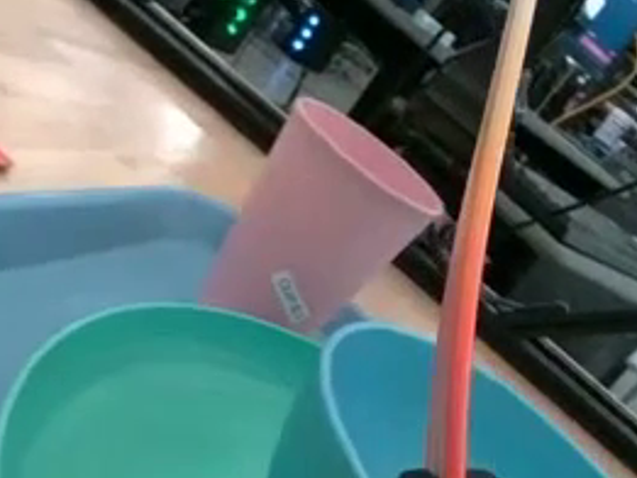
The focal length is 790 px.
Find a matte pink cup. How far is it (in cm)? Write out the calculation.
Location: (340, 203)
Endpoints: (247, 196), (382, 265)
Apparent span = √((382 - 247)² + (265 - 196)²) = 152 px
True span ≈ 6.7 cm
Distance from the camera = focal length · true span / apparent span = 790 · 6.7 / 152 = 34.8 cm
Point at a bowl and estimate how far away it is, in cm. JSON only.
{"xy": [377, 403], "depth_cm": 26.4}
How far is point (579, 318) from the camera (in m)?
0.655
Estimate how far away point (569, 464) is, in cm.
28.4
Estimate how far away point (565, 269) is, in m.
0.902
